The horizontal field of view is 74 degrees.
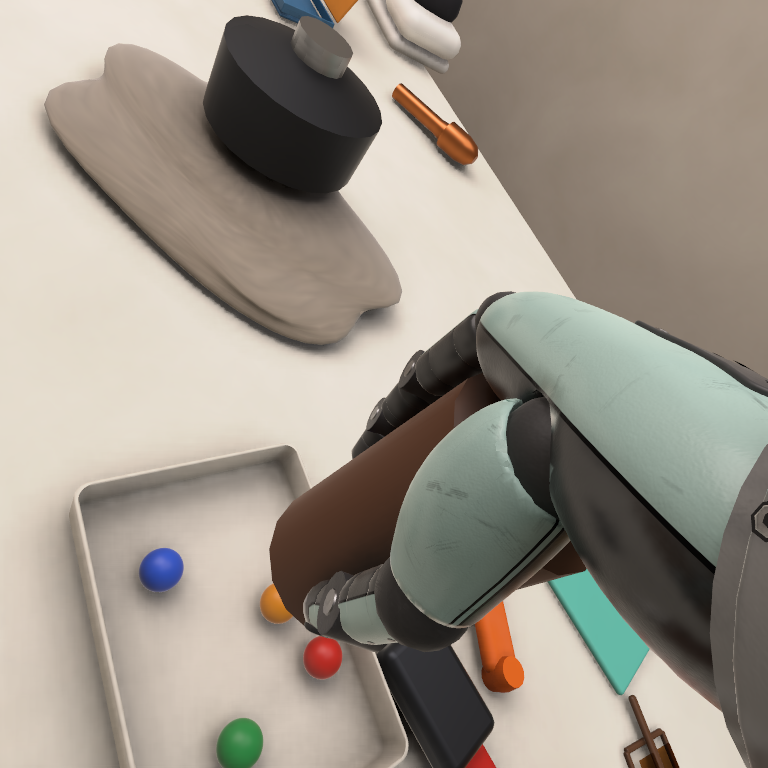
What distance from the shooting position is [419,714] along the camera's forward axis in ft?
1.10

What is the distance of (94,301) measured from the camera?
0.40 meters

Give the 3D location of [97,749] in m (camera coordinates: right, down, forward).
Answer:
(-0.151, 0.193, 0.268)

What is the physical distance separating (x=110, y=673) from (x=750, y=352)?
1258 millimetres

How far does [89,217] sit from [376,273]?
274 millimetres

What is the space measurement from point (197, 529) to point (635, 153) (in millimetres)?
1312

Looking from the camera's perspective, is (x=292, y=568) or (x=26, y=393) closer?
(x=292, y=568)

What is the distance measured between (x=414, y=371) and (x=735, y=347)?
120.3cm

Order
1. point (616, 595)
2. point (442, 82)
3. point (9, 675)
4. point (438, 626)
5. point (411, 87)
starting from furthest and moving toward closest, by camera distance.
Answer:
1. point (442, 82)
2. point (411, 87)
3. point (9, 675)
4. point (438, 626)
5. point (616, 595)

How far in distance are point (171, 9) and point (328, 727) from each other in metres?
0.84

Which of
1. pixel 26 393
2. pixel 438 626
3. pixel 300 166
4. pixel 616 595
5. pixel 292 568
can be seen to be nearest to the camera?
pixel 616 595

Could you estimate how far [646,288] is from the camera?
123.2 centimetres

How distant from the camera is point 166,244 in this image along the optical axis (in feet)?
1.48

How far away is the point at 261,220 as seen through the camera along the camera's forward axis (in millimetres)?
498

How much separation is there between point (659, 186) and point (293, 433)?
3.801ft

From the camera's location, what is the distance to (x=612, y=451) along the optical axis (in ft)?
0.23

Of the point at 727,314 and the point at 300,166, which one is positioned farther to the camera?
the point at 727,314

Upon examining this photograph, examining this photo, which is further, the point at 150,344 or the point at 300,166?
the point at 300,166

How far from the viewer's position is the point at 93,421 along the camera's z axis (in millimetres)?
353

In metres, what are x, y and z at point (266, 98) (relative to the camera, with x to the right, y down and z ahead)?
(-0.104, -0.252, 0.448)

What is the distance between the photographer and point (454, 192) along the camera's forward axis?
851 millimetres

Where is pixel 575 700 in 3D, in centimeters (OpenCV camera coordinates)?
(16.9, 27.9, 44.7)

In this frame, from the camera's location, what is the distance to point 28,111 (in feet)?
1.52
